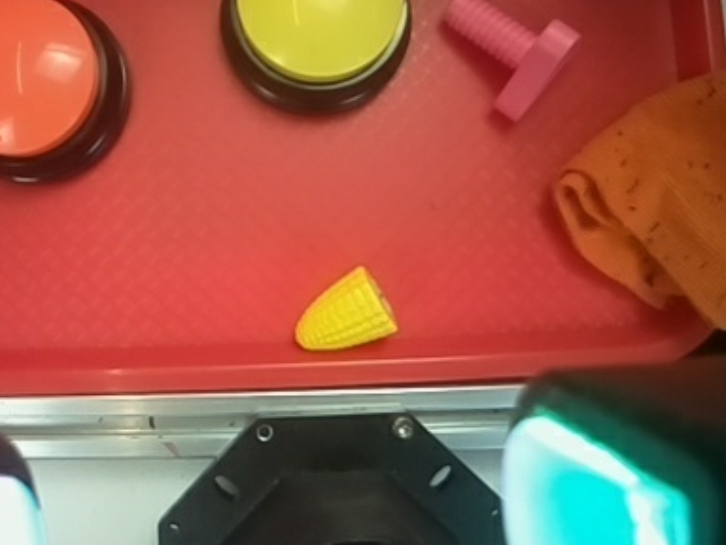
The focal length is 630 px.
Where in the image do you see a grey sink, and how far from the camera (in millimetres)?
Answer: I can't find the grey sink in this picture.
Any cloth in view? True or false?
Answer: True.
